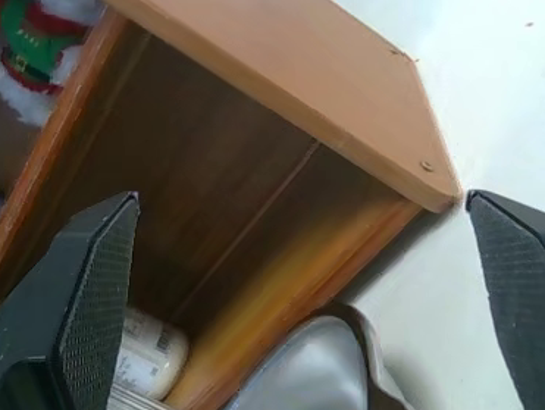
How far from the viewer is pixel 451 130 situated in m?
0.298

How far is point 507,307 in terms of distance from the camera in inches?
3.89

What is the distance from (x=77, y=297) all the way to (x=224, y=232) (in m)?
0.459

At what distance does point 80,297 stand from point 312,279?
0.724ft

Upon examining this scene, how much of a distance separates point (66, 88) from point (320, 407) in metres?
0.171

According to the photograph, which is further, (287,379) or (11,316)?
(287,379)

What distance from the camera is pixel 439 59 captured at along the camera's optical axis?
35.7 cm

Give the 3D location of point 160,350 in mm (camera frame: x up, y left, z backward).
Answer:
(-122, 94, -488)

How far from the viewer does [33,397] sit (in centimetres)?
7.1

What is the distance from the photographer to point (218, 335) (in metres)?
0.419

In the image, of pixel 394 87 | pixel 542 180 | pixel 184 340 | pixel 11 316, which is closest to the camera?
pixel 11 316

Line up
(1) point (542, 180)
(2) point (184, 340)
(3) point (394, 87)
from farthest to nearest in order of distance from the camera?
(2) point (184, 340) → (3) point (394, 87) → (1) point (542, 180)

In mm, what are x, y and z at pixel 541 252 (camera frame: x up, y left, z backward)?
(-7, -40, -86)

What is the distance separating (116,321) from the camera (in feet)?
0.311

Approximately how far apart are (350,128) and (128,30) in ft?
0.337

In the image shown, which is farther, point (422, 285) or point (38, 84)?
point (38, 84)

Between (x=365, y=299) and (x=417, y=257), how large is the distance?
3.7 cm

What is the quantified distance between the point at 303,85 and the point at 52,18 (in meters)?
0.214

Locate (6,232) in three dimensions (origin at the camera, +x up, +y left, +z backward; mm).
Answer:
(-15, 142, -304)

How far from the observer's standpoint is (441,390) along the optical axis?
0.215m

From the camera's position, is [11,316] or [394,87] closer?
[11,316]

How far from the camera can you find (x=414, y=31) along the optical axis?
0.421m

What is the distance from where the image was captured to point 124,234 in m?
0.101
